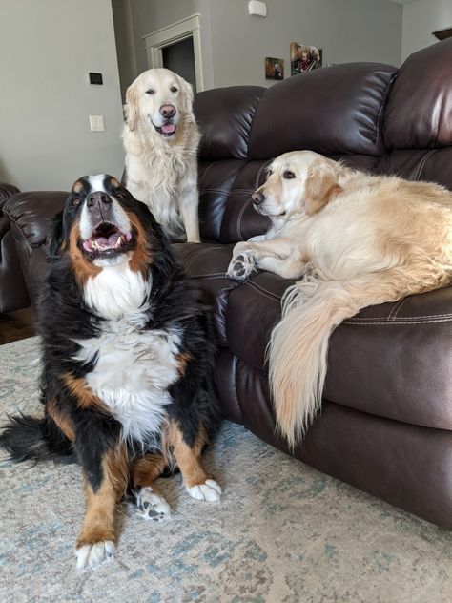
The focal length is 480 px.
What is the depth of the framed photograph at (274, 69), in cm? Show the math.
Endpoints: (274, 57), (274, 80)
Physical size ≈ 26.6 cm
Size in pixels = 80 - 57 = 23 px
Depth = focal length × physical size / size in pixels = 480 × 26.6 / 23 = 555.1 cm
